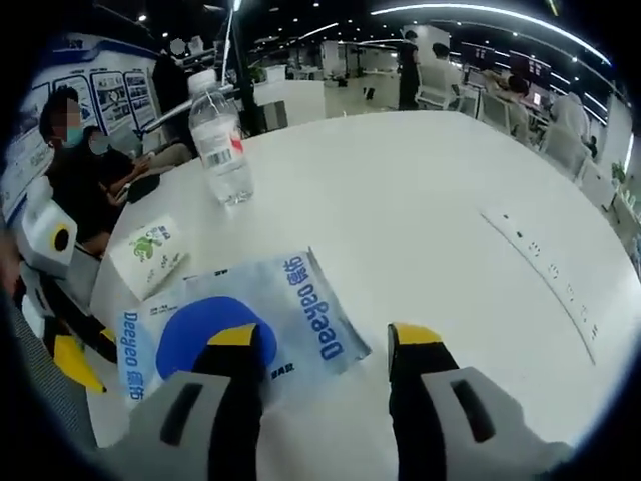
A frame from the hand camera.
Quick one: depth of the surface at (396, 81)? Answer: 308.0 centimetres
What's the camera's distance to the surface at (336, 385)? Answer: 11.6 centimetres
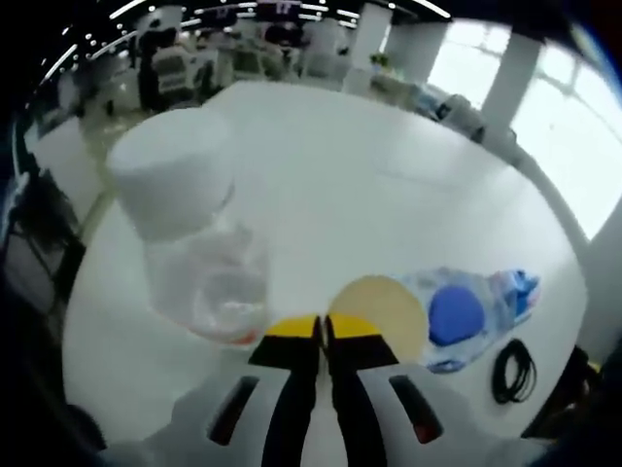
Quick one: depth of the surface at (493, 180)? Answer: 57.7 centimetres
What's the camera's distance to the surface at (319, 287)? Answer: 20.6 centimetres
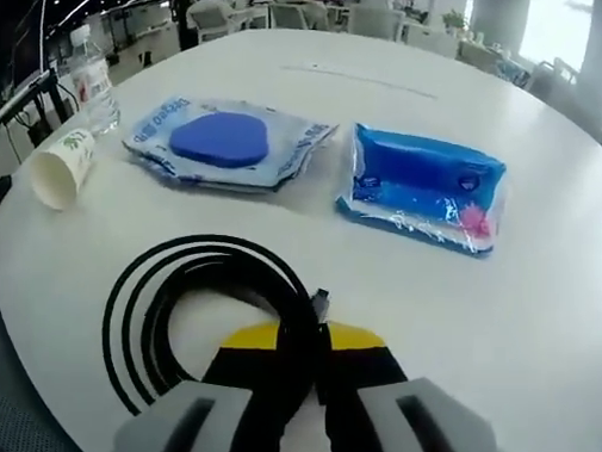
Quick one: depth of the surface at (153, 51)? Answer: 327.5 centimetres
What's the camera's distance to the surface at (217, 150)? Answer: 21.1 centimetres
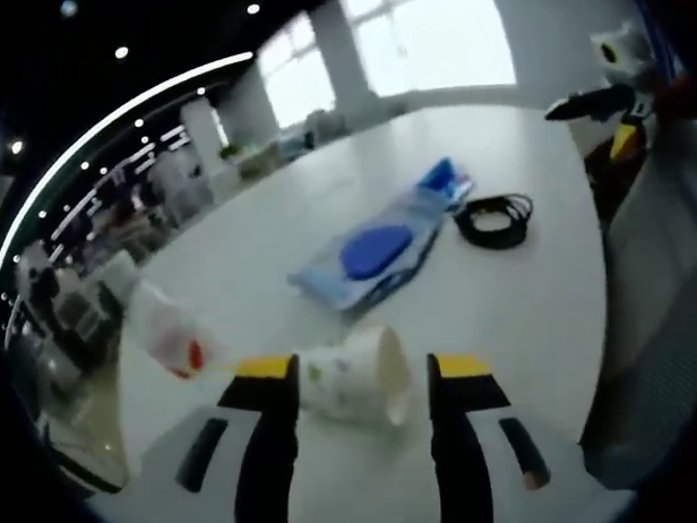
Quick one: depth of the surface at (364, 241)? Answer: 32.5 centimetres
What's the camera's distance to the surface at (424, 397)? Answer: 15.9 centimetres
